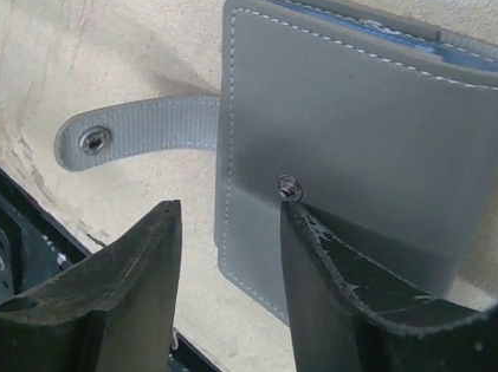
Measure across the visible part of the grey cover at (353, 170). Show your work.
Real size ~ 7.7 cm
Opposite edges: (218, 134), (483, 206)
Apparent size = sqrt((483 - 218)**2 + (206 - 134)**2) = 275 px
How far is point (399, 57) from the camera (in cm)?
11.2
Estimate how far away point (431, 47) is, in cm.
11.4
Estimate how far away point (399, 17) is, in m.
0.122
